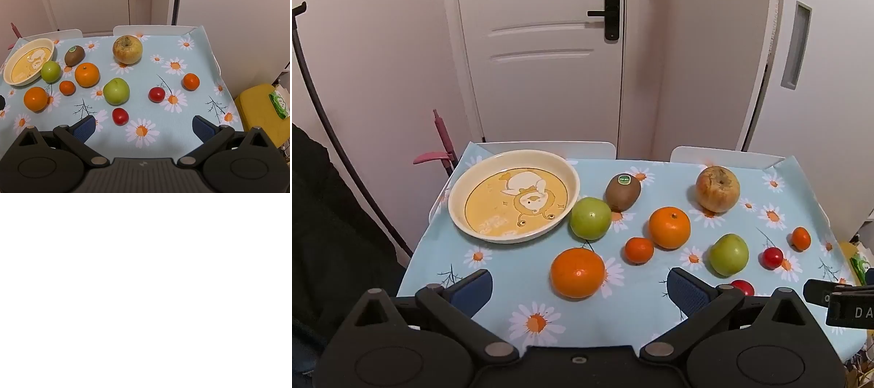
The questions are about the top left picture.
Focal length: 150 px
### Determine the physical width of the red tomato at column 120, row 116.
about 3.0 cm

### Estimate how far the red tomato at column 120, row 116 lies from the cloth at column 181, row 54 in the physical scene.
about 24.7 cm

### How far off is the lone mandarin at column 190, row 81 from whoever took this picture?
about 31.4 cm

### For the cloth at column 181, row 54 and the red tomato at column 120, row 116, whose distance to the camera is larger?
the cloth

